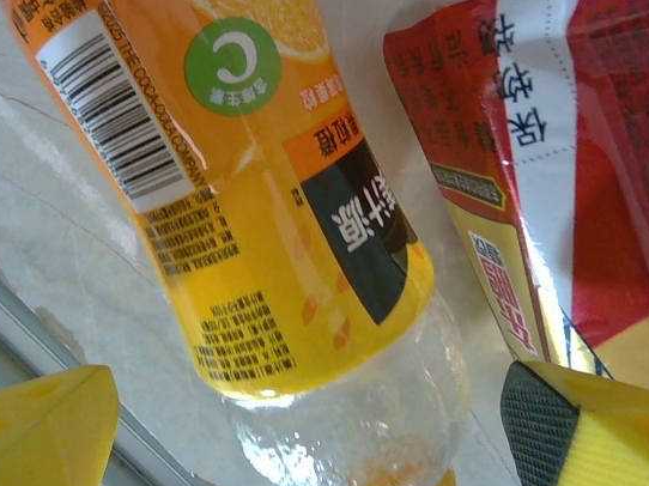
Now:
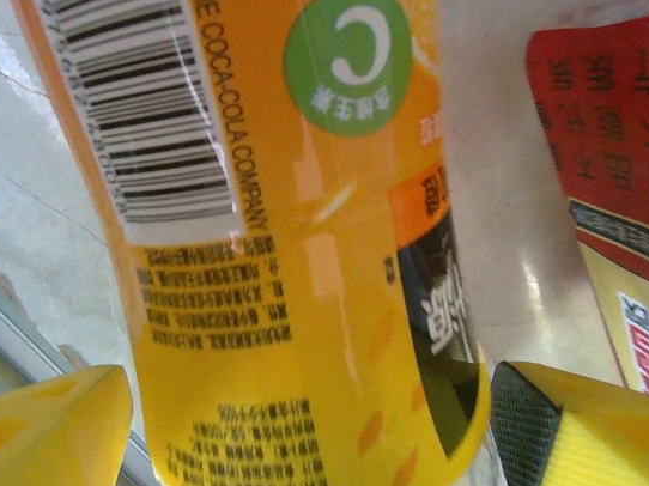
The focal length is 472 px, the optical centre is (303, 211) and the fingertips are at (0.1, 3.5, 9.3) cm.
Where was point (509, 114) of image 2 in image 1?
[385, 102]
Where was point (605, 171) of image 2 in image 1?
[437, 135]
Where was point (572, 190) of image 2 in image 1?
[428, 155]
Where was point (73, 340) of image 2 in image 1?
[47, 303]
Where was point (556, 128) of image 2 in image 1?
[409, 108]
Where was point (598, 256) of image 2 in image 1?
[452, 205]
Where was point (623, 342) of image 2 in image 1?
[482, 274]
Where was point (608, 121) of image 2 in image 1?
[428, 95]
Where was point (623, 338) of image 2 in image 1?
[480, 270]
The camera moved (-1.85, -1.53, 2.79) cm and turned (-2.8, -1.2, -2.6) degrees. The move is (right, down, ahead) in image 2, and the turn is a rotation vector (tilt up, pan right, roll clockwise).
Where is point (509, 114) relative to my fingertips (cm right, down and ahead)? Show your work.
Same point in image 1: (385, 102)
Lens distortion: small
With the camera's turn undone = (385, 102) rotated by (2.8, 1.2, 2.6) degrees = (402, 81)
Shift in x = 402 − 509 = -107 px
Pixels from centre = 402 − 303 = 99 px
Depth = (focal length × move right − pixels from centre × move ahead) ÷ shift = (472 × (-1.85) − 99 × 2.79) ÷ (-107) = (-873.2 − 276.21) ÷ (-107) = -1149.41 ÷ (-107) = 10.7 cm
Right of the camera = (x − centre x) × depth ÷ focal length = (509 − 303) × 10.7 ÷ 472 = 4.7 cm
Down from the camera = (y − centre y) × depth ÷ focal length = (114 − 211) × 10.7 ÷ 472 = -2.2 cm
Offset = (right, down, depth) − fingertips = (4.7, -2.2, 10.7) − (0.1, 3.5, 9.3) = (4.6, -5.7, 1.4) cm
Between the fingers? no
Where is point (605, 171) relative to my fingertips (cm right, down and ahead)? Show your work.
Same point in image 1: (437, 135)
Lens distortion: small
With the camera's turn undone = (437, 135) rotated by (2.8, 1.2, 2.6) degrees = (453, 117)
Shift in x = 453 − 605 = -152 px
Pixels from centre = 453 − 303 = 150 px
Depth = (focal length × move right − pixels from centre × move ahead) ÷ shift = (472 × (-1.85) − 150 × 2.79) ÷ (-152) = (-873.2 − 418.5) ÷ (-152) = -1291.7 ÷ (-152) = 8.5 cm
Right of the camera = (x − centre x) × depth ÷ focal length = (605 − 303) × 8.5 ÷ 472 = 5.4 cm
Down from the camera = (y − centre y) × depth ÷ focal length = (171 − 211) × 8.5 ÷ 472 = -0.7 cm
Offset = (right, down, depth) − fingertips = (5.4, -0.7, 8.5) − (0.1, 3.5, 9.3) = (5.3, -4.2, -0.8) cm
Between the fingers? no
